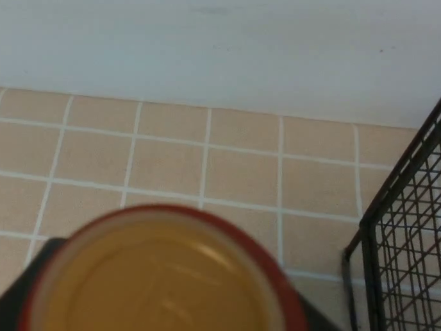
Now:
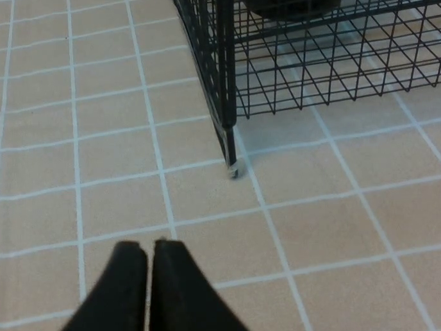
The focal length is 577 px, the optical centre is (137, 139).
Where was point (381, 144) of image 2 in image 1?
out of view
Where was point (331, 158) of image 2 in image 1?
out of view
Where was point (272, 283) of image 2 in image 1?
out of view
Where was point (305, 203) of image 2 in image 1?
out of view
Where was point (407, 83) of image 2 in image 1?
out of view
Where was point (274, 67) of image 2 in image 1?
out of view
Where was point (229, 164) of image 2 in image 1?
out of view
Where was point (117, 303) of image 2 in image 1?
on the gripper
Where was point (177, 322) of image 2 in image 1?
on the gripper
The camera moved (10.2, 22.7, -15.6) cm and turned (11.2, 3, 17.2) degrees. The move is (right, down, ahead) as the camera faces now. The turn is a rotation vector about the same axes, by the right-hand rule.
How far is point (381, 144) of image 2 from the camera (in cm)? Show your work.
Same point in image 1: out of view, so can't triangulate
Depth: about 32.5 cm
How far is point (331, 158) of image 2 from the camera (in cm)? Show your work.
Same point in image 1: out of view, so can't triangulate
Depth: about 32.3 cm
